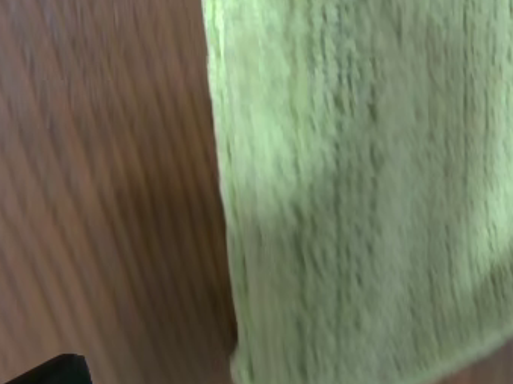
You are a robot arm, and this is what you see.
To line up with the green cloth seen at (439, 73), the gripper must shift right.
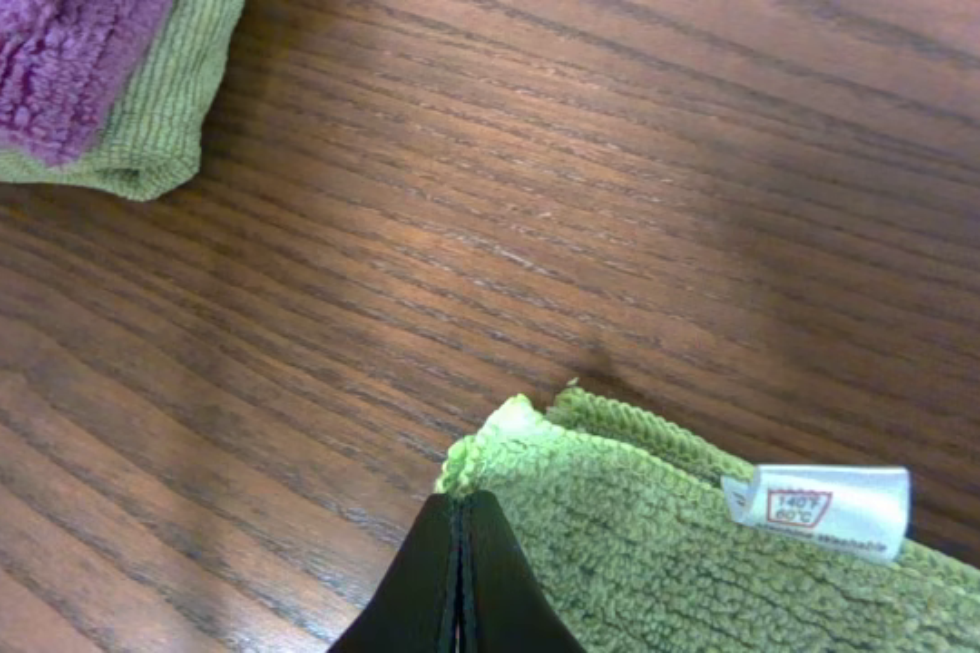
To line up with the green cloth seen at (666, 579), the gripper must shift right.
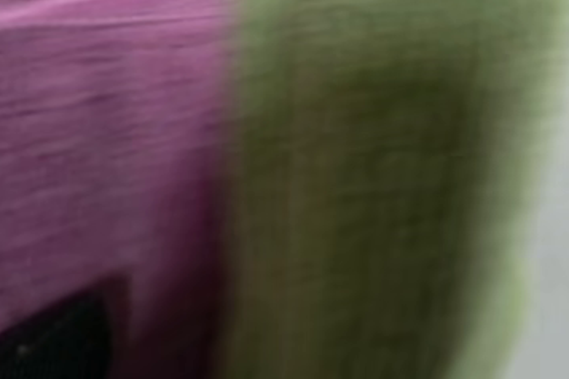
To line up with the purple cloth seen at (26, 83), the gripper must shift left.
